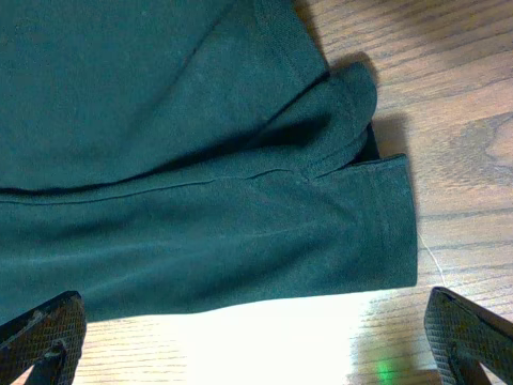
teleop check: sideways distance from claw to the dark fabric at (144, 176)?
Left 0.075 metres
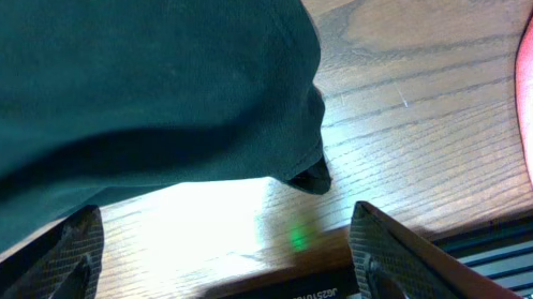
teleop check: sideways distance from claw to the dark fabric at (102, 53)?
Left 0.069 metres
